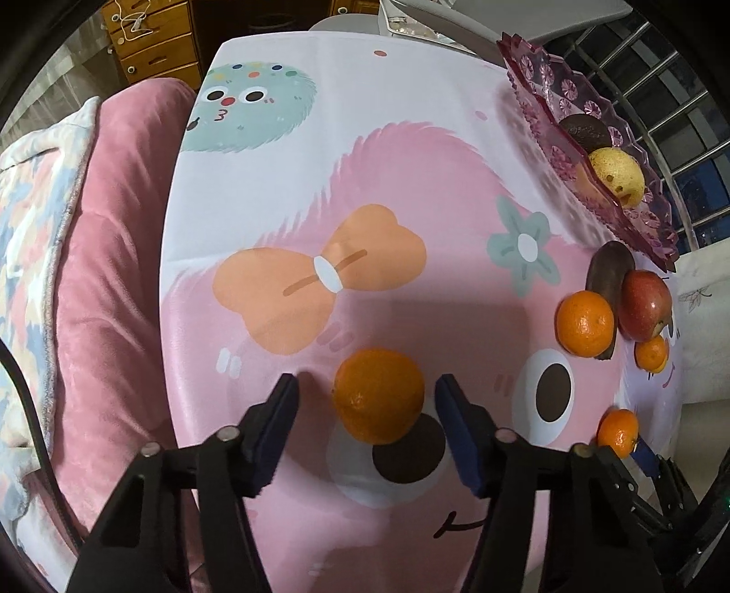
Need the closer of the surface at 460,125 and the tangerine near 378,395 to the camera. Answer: The tangerine near 378,395
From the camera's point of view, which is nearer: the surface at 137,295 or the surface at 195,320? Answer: The surface at 195,320
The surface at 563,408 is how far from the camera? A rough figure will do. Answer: 6 in
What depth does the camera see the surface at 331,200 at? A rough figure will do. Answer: 6 in
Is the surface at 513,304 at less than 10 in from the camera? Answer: Yes
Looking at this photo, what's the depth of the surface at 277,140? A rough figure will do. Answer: 6 in
